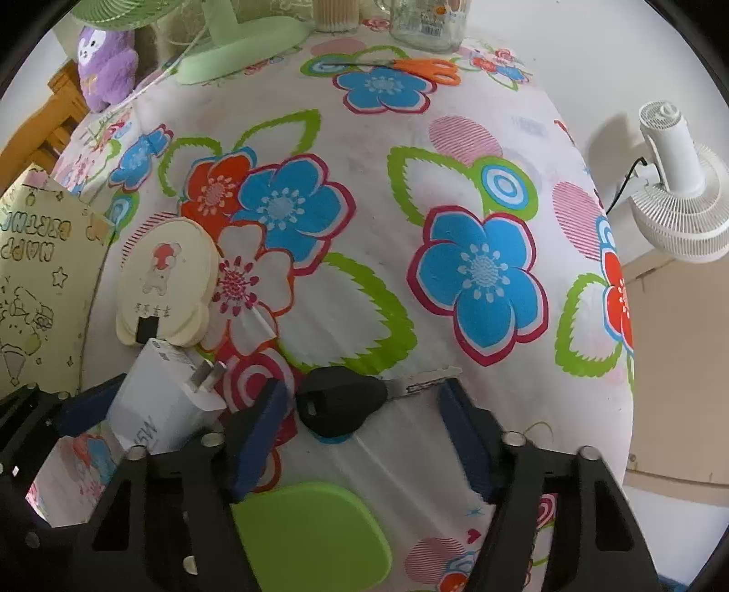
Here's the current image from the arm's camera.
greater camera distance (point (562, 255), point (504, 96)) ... point (504, 96)
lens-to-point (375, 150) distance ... 0.153 m
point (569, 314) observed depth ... 0.129 m
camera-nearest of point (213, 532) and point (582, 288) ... point (213, 532)
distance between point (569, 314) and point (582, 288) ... 0.023 m
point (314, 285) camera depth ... 0.133 m
